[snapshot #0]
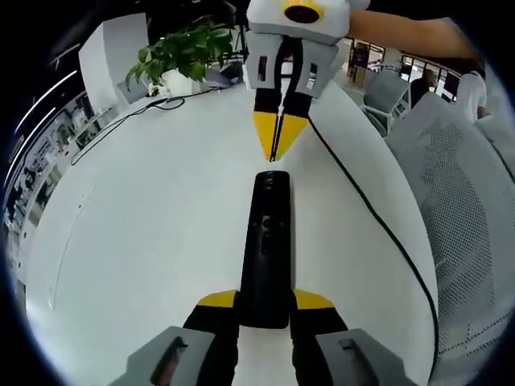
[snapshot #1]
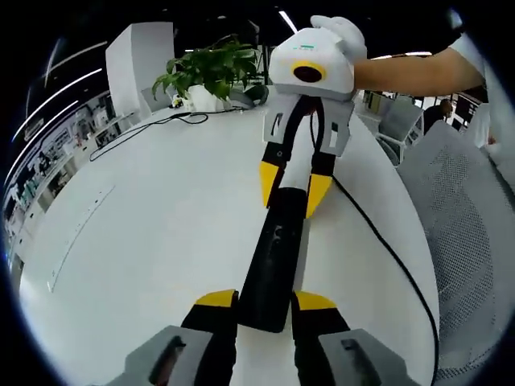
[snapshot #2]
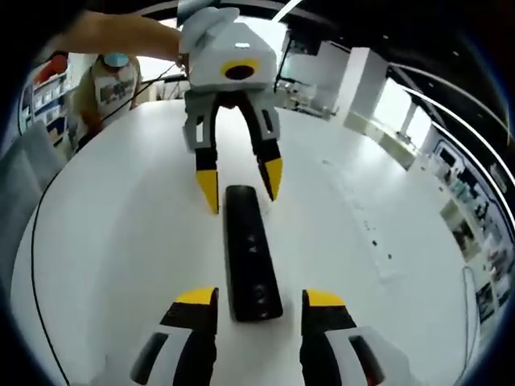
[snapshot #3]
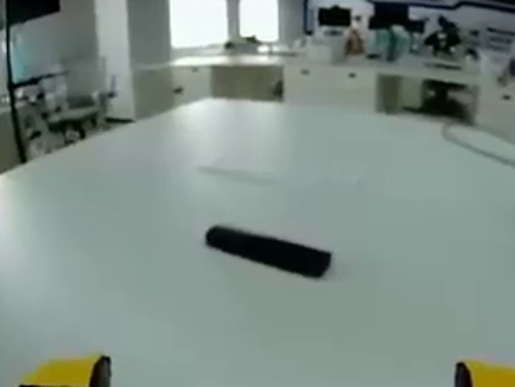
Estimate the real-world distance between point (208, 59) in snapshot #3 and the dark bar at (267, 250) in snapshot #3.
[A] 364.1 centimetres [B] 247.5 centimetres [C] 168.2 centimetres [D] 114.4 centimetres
A
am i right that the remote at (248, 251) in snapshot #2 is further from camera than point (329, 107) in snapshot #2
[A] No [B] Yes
A
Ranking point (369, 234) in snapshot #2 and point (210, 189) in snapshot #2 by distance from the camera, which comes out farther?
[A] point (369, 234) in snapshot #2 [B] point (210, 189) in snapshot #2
A
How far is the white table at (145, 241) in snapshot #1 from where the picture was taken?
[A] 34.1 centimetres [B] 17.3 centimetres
B
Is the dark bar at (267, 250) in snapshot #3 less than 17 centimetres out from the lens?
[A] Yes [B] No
B
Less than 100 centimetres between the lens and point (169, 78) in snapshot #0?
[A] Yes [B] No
A
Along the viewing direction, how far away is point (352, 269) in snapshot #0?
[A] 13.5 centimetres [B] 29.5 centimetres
A
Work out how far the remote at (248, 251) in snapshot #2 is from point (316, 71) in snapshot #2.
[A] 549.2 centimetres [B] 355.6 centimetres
B
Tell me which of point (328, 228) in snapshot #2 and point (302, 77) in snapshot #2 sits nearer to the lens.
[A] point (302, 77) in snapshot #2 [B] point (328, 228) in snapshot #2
B
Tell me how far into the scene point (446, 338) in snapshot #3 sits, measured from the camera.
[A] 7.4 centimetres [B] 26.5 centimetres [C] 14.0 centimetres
B
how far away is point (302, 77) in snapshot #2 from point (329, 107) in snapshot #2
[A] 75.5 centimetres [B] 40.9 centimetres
A
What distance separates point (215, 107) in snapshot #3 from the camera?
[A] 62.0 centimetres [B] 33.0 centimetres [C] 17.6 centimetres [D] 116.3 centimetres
D
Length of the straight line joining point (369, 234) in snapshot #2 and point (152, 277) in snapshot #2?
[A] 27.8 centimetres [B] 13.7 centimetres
A
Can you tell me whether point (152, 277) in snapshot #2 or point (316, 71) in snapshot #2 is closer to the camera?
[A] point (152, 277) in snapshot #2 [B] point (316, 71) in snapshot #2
A
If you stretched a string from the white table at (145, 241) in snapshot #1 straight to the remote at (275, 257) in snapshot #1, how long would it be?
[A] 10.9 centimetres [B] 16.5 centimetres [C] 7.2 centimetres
B
